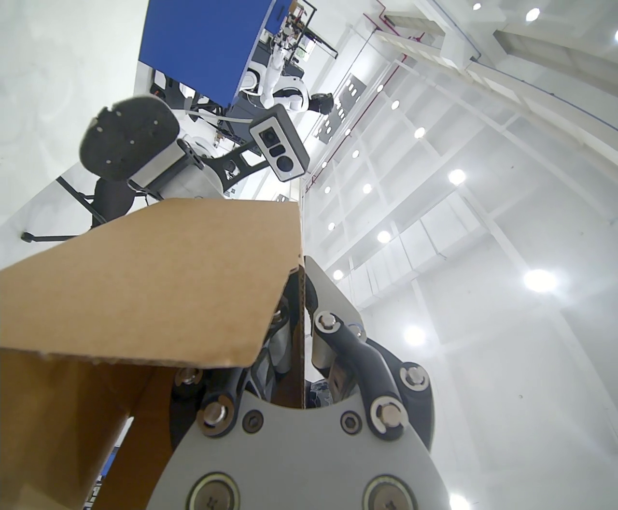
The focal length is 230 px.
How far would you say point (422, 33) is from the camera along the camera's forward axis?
588.0 cm

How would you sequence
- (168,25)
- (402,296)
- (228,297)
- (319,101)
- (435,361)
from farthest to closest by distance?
(402,296), (435,361), (319,101), (168,25), (228,297)

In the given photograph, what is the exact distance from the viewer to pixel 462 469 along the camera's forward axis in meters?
2.838

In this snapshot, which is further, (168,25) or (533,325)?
(533,325)

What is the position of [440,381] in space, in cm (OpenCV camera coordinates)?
(220.0, 189.7, 354.7)

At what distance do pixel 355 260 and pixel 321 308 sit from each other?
625.0 cm

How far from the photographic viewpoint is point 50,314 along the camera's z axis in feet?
0.202

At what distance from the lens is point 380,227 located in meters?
5.747

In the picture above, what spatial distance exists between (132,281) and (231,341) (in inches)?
1.70

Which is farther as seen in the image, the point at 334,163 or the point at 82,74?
the point at 334,163

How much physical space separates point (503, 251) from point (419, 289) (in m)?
1.460

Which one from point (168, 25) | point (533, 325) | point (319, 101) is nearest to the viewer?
point (168, 25)

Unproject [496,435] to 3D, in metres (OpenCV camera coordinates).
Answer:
(2.514, 2.235, 2.719)

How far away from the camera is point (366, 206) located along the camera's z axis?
645.9cm

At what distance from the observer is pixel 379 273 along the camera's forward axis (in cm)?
520.8

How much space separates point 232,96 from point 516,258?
4.314m

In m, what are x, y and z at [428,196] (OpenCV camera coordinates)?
(2.834, -1.445, 5.075)

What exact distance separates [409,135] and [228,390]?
7.473 meters

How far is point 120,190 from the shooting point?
1.300m

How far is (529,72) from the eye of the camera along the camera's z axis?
3606mm

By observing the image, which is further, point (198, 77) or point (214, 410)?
point (198, 77)

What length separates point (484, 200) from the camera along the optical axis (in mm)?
4042

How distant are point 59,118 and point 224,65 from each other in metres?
1.085
